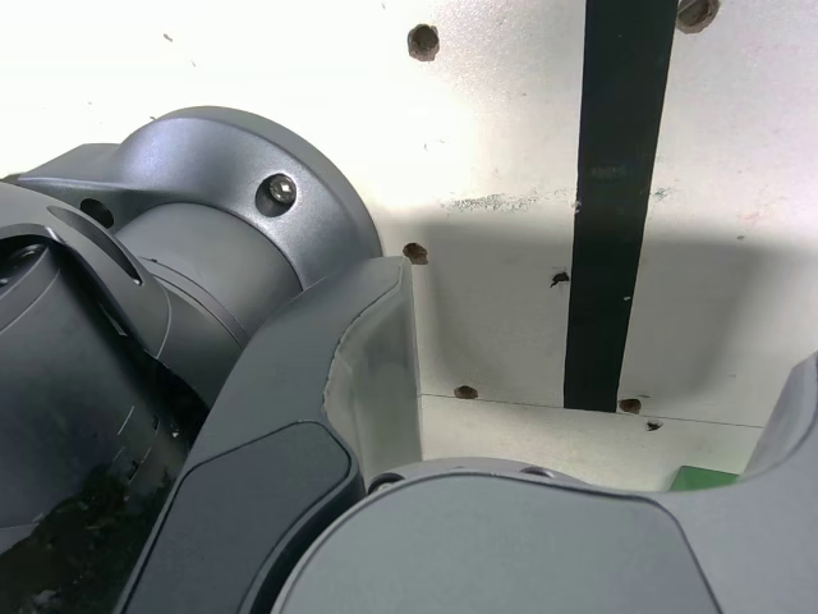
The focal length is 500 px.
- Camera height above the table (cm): 14.3
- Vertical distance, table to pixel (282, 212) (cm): 1.8
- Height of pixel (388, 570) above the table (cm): 12.1
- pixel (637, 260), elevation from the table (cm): 0.0
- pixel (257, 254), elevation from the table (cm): 3.0
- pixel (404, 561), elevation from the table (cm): 12.0
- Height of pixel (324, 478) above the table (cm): 11.0
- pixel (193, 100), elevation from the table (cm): 0.0
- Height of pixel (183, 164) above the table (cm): 1.9
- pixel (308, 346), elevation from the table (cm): 8.5
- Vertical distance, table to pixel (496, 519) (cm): 11.4
